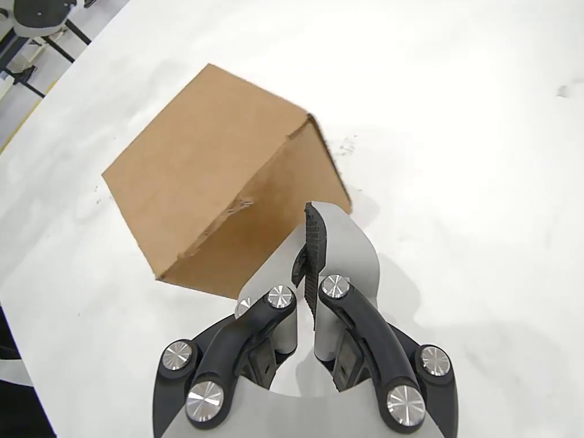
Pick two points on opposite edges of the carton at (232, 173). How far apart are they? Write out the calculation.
Real size ≈ 8.6 cm
Edge pixels: (137, 244), (311, 115)
Apparent size = √((311 − 137)² + (244 − 115)²) = 217 px
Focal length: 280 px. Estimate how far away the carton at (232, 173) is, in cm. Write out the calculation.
Depth = focal length × real size ÷ apparent size = 280 × 8.6 ÷ 217 = 11.1 cm
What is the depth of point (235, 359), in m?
0.068
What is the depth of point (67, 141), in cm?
35.6
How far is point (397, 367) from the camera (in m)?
0.066
